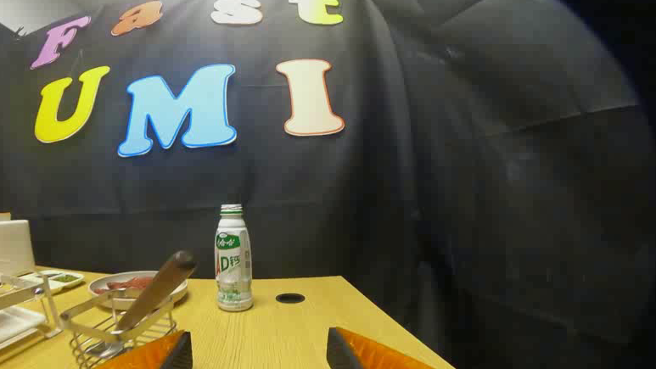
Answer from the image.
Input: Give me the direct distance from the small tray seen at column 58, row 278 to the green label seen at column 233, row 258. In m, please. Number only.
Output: 0.420
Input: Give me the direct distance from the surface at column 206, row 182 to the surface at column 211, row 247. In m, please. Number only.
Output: 0.182
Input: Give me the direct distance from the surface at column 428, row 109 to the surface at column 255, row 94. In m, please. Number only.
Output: 0.462
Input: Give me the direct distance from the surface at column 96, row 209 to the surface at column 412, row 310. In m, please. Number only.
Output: 0.889
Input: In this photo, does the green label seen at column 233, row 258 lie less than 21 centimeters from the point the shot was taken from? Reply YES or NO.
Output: NO
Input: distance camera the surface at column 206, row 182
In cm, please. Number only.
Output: 63.0
